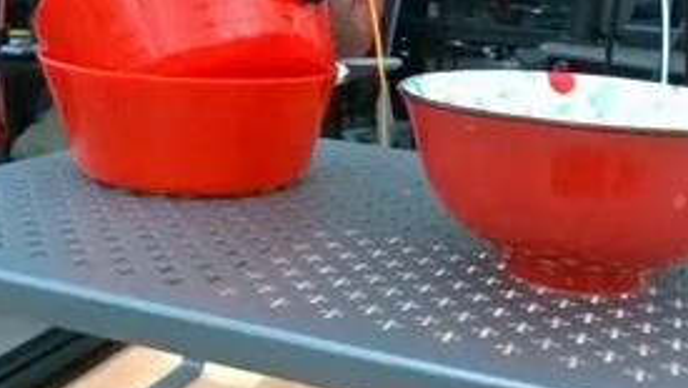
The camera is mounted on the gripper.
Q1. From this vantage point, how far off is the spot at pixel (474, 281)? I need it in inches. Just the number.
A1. 9.7

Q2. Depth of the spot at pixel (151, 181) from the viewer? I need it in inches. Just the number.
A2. 13.0

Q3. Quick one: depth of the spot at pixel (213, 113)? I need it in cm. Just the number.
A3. 32.3

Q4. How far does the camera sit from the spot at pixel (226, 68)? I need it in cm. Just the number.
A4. 33.0

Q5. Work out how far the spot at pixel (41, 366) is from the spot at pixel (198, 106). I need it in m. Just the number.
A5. 0.244

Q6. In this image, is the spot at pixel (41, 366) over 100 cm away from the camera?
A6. no

